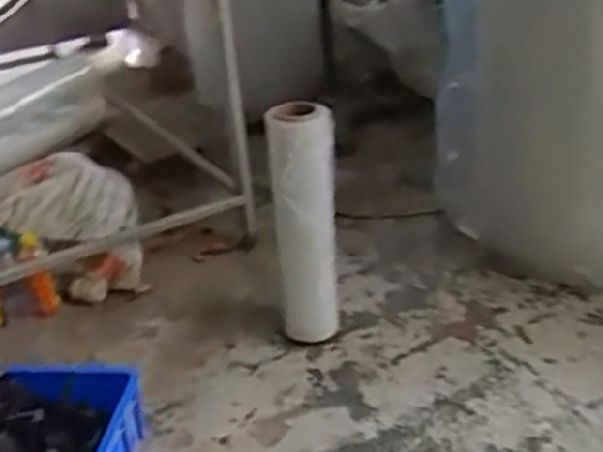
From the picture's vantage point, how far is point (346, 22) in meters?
2.612

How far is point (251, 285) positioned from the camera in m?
1.975

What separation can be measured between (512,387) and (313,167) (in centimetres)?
56.7

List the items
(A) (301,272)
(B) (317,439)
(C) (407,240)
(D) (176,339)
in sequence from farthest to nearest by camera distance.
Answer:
(C) (407,240) → (D) (176,339) → (A) (301,272) → (B) (317,439)

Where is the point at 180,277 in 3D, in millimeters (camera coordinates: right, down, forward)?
(-305, 129, 1956)

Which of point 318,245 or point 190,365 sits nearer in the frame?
point 318,245

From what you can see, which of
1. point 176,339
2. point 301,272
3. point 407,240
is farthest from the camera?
point 407,240

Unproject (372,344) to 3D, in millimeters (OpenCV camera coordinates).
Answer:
(148, 247, 1621)

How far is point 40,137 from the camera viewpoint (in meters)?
2.656

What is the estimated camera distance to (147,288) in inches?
74.43

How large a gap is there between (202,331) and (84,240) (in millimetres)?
361

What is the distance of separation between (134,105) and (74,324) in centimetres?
93.3

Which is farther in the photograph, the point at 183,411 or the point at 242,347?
the point at 242,347

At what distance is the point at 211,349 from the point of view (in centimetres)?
167.9

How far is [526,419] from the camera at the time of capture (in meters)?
1.412

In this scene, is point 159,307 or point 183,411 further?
point 159,307

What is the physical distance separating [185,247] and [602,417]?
3.597 feet

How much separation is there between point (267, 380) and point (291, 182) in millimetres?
410

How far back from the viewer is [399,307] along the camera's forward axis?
1.755 m

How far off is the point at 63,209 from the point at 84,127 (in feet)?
2.799

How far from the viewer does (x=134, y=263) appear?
6.113 ft

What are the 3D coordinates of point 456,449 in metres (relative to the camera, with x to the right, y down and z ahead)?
(0.272, 0.393, 1.362)

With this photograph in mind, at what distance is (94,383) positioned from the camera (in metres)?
1.392
